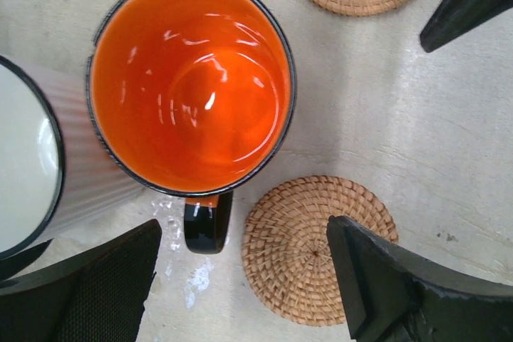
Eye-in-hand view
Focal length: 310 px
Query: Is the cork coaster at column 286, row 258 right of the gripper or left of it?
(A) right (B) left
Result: (A) right
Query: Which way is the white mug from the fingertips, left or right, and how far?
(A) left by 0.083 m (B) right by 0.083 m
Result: (A) left by 0.083 m
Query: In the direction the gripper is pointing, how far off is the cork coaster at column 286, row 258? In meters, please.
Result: 0.018 m
